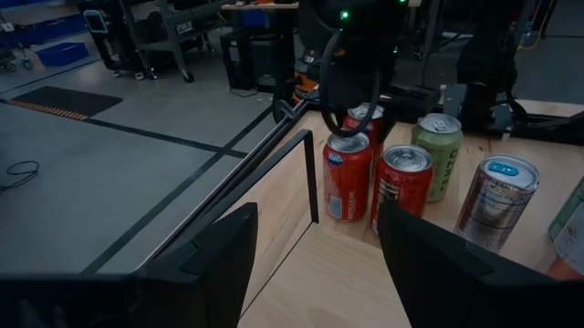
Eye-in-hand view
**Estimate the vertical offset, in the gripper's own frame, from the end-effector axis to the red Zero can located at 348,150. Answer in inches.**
down by 2 inches

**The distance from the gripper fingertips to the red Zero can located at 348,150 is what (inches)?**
approximately 11 inches

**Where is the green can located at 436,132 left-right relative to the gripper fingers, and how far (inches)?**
right by 7 inches

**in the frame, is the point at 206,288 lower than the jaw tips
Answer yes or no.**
yes

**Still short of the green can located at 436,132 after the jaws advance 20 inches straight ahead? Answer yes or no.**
no

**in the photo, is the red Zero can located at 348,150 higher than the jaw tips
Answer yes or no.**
yes

